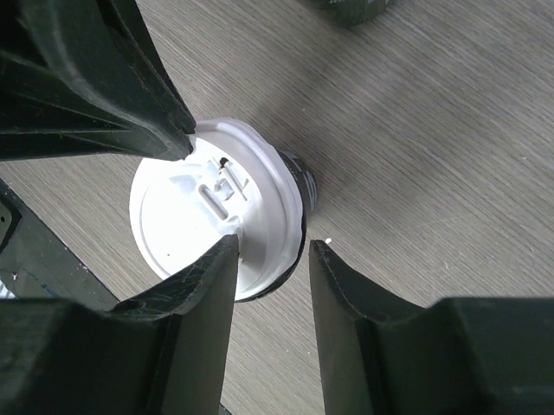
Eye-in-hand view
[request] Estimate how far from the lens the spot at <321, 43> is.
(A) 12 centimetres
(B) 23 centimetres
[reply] (B)
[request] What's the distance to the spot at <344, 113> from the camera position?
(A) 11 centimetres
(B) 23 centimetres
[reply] (B)
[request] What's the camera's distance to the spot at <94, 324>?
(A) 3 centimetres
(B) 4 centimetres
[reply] (B)
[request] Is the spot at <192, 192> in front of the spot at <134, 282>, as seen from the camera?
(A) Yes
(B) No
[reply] (A)
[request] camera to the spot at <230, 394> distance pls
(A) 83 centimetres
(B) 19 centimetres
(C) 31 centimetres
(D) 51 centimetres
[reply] (C)
